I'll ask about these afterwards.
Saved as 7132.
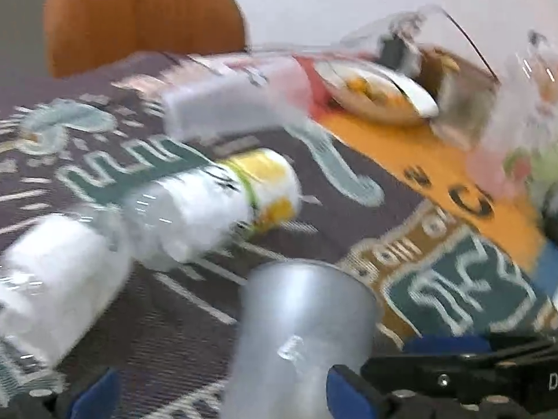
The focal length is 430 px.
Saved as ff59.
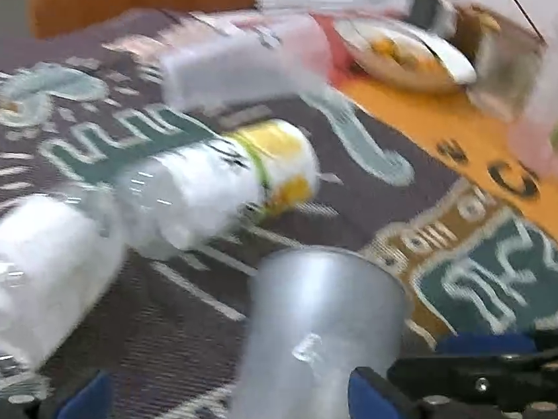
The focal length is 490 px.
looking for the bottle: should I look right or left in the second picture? left
